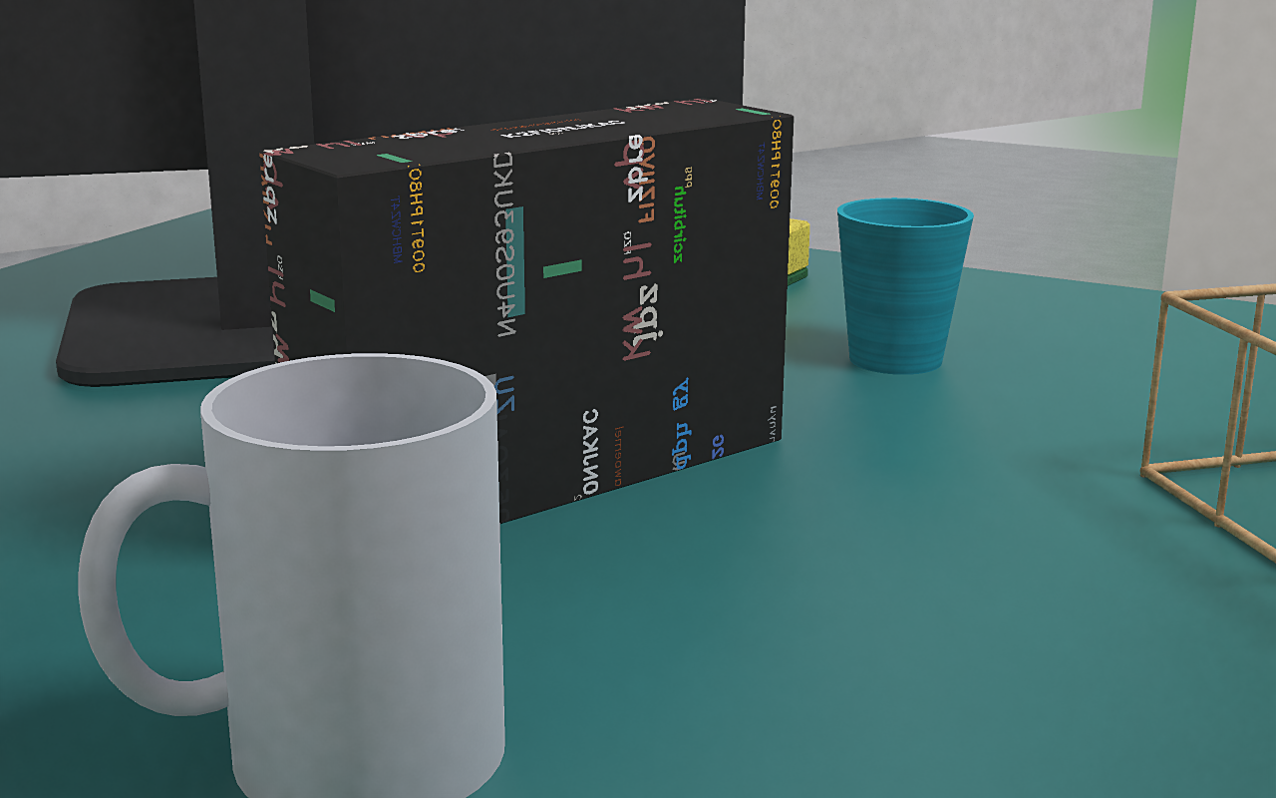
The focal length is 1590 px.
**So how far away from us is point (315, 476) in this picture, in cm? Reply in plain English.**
The z-distance from the camera to point (315, 476) is 40.7 centimetres.

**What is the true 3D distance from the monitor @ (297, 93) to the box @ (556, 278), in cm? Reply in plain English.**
The box @ (556, 278) lies at a distance from the monitor @ (297, 93) of about 27.2 centimetres.

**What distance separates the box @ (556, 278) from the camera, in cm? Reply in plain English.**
Looking through the camera, the box @ (556, 278) is about 62.2 centimetres away.

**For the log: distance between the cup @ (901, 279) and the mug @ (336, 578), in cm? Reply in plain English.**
distance from the cup @ (901, 279) to the mug @ (336, 578) is roughly 44.9 centimetres

